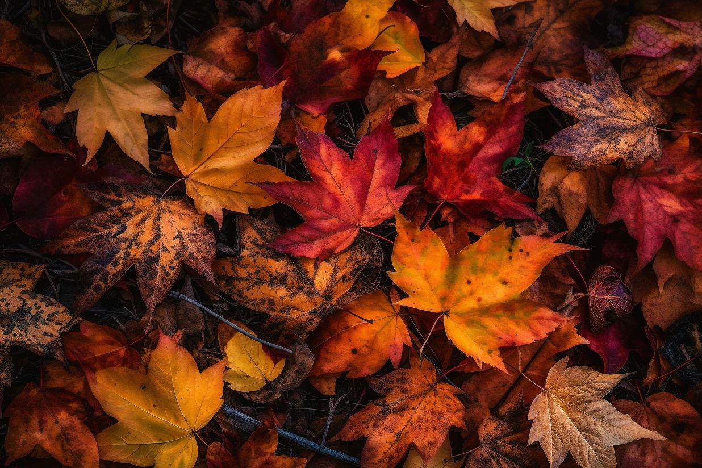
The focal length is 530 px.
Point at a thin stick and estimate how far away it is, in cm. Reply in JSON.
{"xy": [225, 321], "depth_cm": 32.6}
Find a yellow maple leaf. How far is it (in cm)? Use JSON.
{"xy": [228, 150], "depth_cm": 30.2}
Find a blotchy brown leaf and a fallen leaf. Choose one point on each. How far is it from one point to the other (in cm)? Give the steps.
Blotchy brown leaf: pixel (136, 241), depth: about 30.4 cm
Fallen leaf: pixel (476, 288), depth: about 29.7 cm
Difference across the image: about 19.7 cm
Depth difference = 30.4 - 29.7 = 0.7 cm
Distance = sqrt(difference across the image^2 + depth difference^2) = sqrt(19.7^2 + 0.7^2) = 19.7 cm
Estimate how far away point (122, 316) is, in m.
0.334
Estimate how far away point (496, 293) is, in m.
0.294
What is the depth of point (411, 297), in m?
0.292
